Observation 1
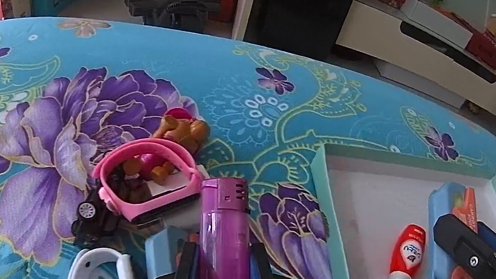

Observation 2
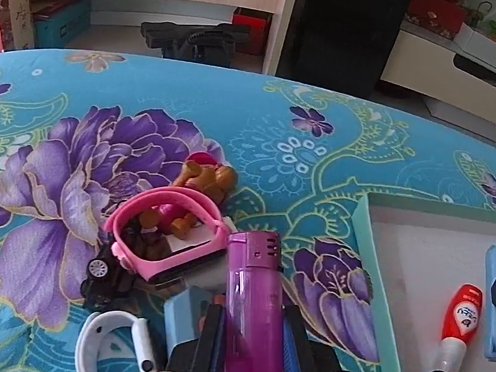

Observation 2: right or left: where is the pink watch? left
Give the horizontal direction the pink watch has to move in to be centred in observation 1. right
